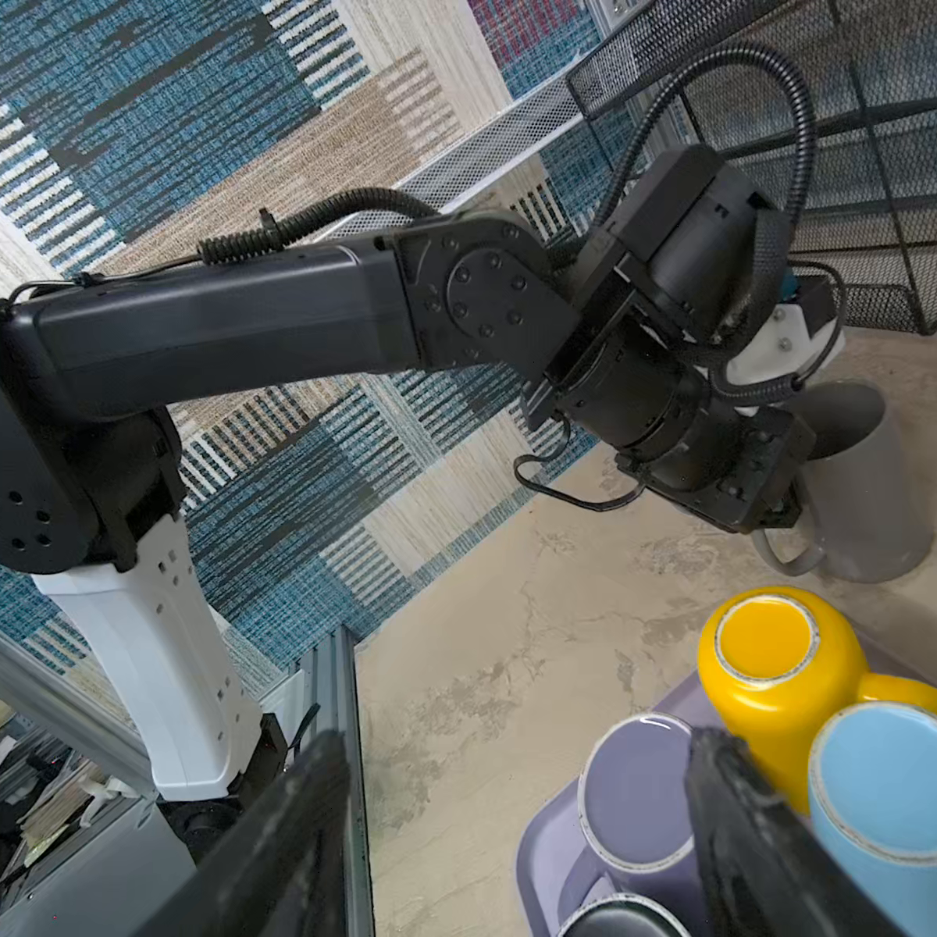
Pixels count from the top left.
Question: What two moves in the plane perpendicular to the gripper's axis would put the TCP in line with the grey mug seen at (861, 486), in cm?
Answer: Right 22.1 centimeters, down 7.6 centimeters

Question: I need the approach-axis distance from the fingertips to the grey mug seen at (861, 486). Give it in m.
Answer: 0.227 meters

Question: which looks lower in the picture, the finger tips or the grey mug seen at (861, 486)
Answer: The finger tips

